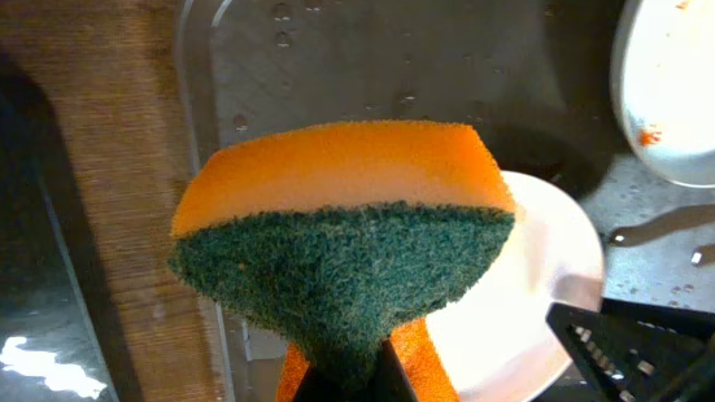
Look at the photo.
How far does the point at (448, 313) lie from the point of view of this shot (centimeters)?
27.4
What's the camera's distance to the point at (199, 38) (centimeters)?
19.4
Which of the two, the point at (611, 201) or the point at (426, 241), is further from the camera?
point at (611, 201)
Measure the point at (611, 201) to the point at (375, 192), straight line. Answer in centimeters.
25.8
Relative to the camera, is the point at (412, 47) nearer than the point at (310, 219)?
no
